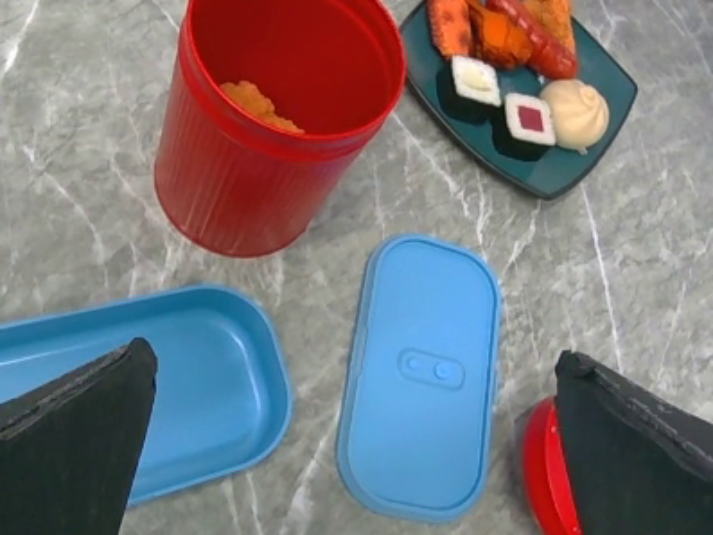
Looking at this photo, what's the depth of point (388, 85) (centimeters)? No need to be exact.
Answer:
36
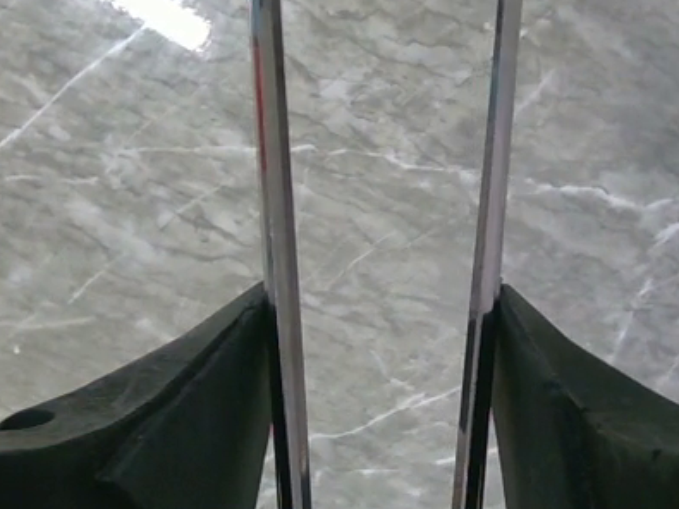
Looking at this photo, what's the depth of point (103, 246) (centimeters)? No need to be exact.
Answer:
35
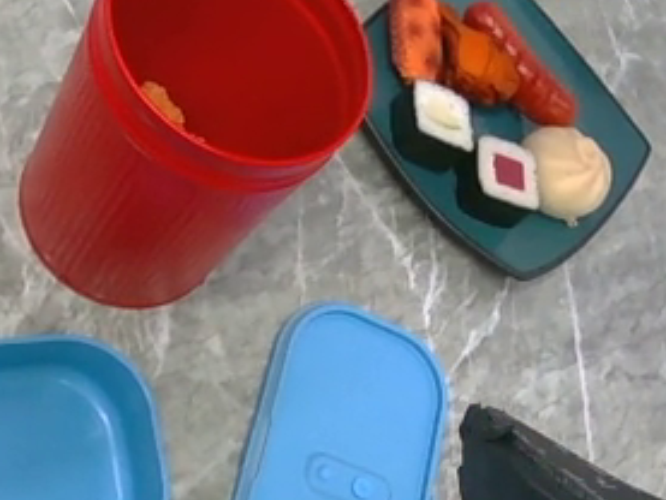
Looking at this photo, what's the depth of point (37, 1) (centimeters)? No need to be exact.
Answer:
49
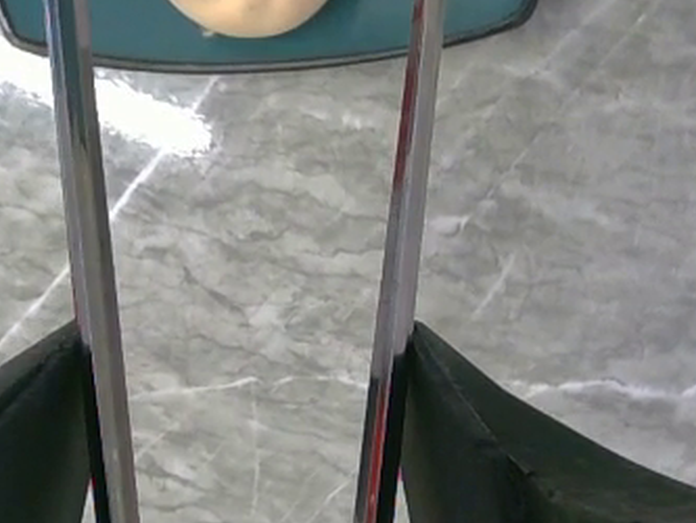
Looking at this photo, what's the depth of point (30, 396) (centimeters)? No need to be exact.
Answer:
11
